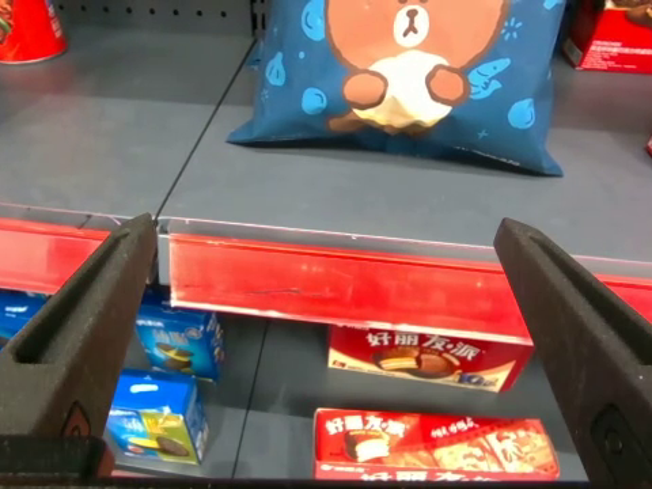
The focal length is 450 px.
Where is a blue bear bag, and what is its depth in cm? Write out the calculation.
Position in the image: (402, 76)
Endpoints: (259, 82), (551, 87)
Span in the image = √((551 − 259)² + (87 − 82)²) = 292 px
Real span ≈ 17.2 cm
Depth = focal length × real span ÷ span in the image = 450 × 17.2 ÷ 292 = 26.5 cm
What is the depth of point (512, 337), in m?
0.23
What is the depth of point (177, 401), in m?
0.50
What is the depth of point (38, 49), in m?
0.41
